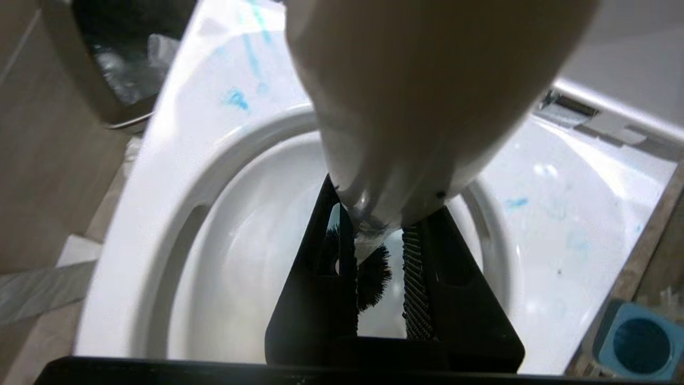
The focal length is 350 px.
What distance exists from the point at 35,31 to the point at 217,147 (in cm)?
41.1

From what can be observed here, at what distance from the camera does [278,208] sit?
0.41 m

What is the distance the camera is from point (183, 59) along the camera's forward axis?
0.952ft

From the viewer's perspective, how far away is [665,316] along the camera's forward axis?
50.5 cm

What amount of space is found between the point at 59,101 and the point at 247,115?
1.515ft

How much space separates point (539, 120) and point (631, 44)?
9.1 cm

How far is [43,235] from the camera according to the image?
0.65 metres

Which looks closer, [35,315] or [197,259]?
[197,259]

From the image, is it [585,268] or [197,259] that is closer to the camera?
[585,268]

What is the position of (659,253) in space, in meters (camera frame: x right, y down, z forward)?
(0.578, 0.118, 0.621)

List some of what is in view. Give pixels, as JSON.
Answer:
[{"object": "brush", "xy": [374, 272]}]

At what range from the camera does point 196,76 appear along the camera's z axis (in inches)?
11.38

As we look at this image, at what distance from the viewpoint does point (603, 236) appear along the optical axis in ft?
0.88

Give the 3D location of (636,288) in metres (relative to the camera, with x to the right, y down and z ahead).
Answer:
(0.535, 0.180, 0.620)

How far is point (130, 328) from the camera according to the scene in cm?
28.0

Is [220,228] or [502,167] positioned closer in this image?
[502,167]

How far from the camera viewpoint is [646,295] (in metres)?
0.62

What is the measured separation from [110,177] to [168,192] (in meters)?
0.56
